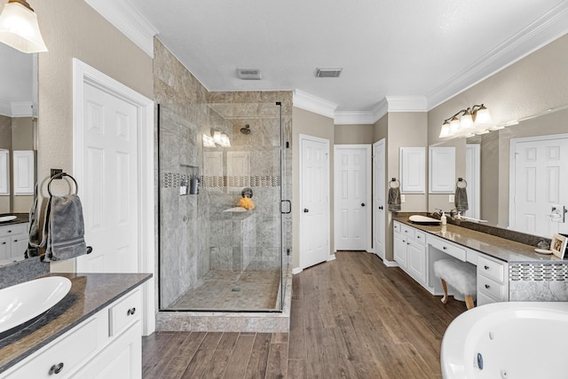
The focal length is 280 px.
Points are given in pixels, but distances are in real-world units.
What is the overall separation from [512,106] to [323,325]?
2775mm

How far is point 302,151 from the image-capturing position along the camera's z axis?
4.22 m

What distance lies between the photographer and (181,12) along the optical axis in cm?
218

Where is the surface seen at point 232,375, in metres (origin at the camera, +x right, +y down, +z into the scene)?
(-0.36, 1.30, 1.92)

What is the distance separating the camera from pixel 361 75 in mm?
3436

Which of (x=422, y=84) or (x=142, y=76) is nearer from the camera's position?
(x=142, y=76)

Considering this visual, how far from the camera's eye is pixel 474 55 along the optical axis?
113 inches

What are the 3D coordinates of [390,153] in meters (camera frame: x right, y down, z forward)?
(1.68, -0.57, 4.33)

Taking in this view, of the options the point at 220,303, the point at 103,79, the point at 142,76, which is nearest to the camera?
the point at 103,79

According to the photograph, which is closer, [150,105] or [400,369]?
[400,369]

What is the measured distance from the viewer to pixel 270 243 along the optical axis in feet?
11.6

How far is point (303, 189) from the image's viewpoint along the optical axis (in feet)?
14.0

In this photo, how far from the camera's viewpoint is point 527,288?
6.45ft

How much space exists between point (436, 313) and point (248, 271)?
2154 millimetres

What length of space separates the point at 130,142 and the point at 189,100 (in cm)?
121

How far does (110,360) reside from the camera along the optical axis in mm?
1178

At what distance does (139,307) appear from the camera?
1406 mm

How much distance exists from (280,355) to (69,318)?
5.24 feet

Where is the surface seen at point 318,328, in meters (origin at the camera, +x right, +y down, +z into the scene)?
(0.32, 1.29, 2.54)

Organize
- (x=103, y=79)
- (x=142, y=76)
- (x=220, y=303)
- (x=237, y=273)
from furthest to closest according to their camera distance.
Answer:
(x=237, y=273) → (x=220, y=303) → (x=142, y=76) → (x=103, y=79)

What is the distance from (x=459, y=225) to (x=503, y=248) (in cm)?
124

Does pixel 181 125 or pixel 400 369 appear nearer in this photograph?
pixel 400 369

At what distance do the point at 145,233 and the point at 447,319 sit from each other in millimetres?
2971
